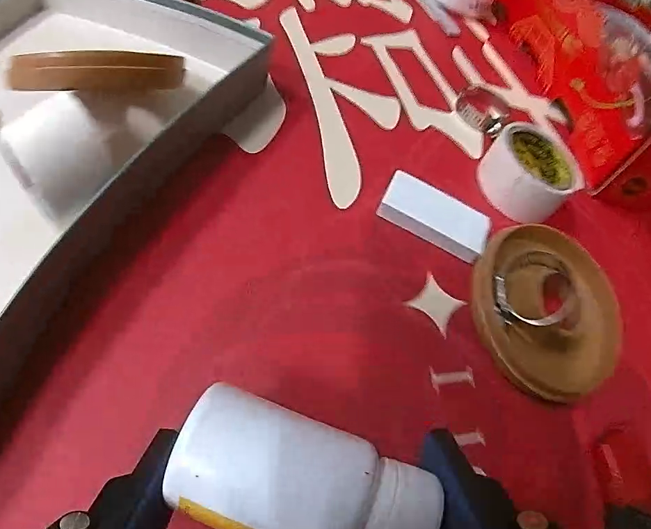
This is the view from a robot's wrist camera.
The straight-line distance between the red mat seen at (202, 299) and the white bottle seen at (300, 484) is 10 cm.
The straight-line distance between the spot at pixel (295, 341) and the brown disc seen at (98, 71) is 13 cm.
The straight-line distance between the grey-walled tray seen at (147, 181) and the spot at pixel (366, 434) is 13 cm.
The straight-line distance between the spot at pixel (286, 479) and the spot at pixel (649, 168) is 26 cm.
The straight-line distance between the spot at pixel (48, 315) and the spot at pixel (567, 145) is 31 cm.
